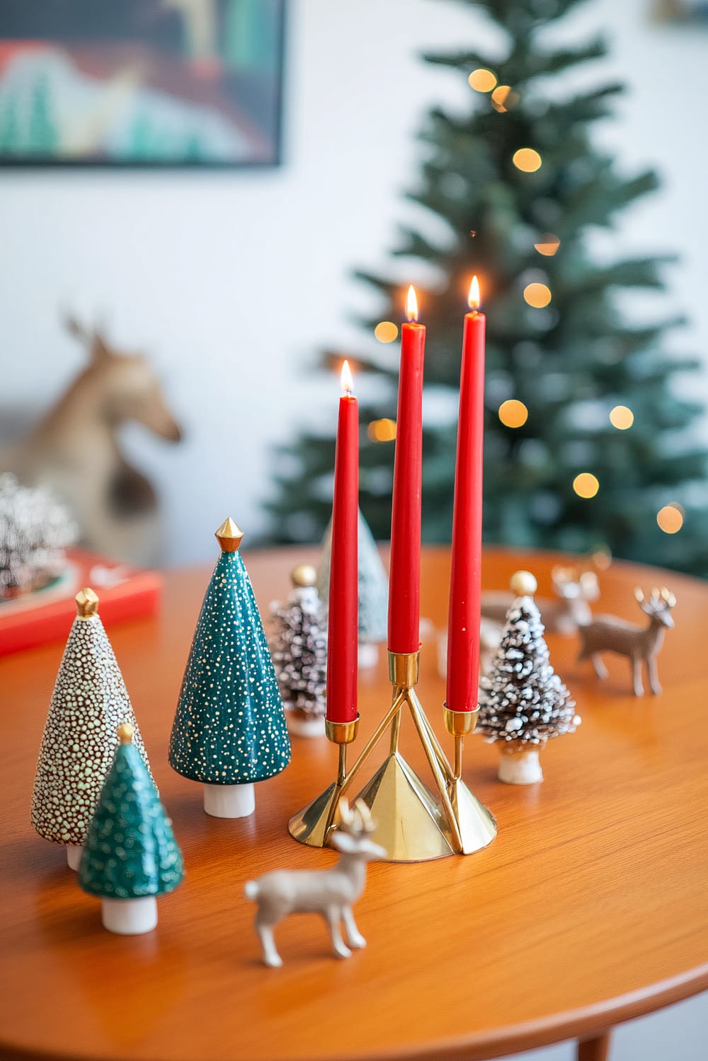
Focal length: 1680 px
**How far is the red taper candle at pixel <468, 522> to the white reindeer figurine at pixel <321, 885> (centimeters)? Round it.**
24 centimeters

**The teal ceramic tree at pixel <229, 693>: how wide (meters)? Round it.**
0.06 meters

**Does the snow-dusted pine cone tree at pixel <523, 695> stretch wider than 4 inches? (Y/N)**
N

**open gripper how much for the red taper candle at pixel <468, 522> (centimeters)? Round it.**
2 centimeters

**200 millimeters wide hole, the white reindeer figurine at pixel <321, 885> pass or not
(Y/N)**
Y

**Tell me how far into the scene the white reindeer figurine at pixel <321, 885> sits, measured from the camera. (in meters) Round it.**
0.96 meters

